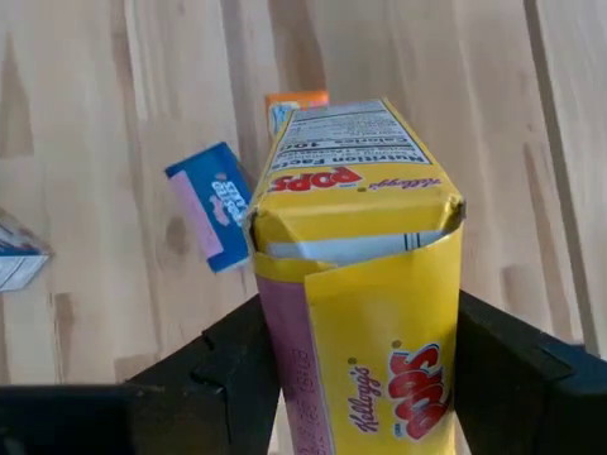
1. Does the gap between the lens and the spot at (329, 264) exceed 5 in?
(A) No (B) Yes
(A)
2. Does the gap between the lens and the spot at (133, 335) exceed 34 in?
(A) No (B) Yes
(A)
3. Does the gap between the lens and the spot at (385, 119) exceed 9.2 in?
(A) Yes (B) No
(B)
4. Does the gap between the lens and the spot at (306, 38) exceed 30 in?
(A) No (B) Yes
(A)
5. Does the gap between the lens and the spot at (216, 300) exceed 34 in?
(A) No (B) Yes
(A)
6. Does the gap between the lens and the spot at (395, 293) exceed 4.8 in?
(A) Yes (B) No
(B)
